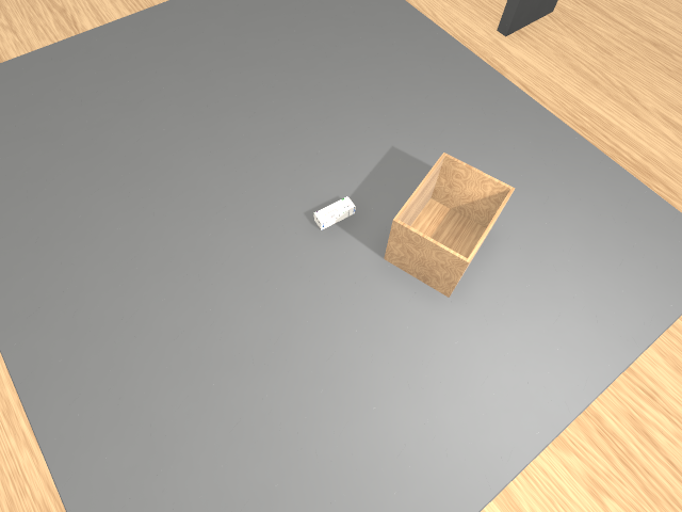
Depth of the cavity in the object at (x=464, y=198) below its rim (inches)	4.4 in
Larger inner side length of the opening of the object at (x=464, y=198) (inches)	5.7 in
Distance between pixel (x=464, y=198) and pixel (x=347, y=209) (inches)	7.6 in
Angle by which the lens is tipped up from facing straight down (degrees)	29 deg
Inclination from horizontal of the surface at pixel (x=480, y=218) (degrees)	88 deg
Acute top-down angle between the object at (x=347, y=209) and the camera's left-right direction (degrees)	32 deg
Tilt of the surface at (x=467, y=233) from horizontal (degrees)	0 deg
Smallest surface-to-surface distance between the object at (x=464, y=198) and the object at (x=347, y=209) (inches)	3.5 in
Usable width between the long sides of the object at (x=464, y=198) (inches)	4.4 in
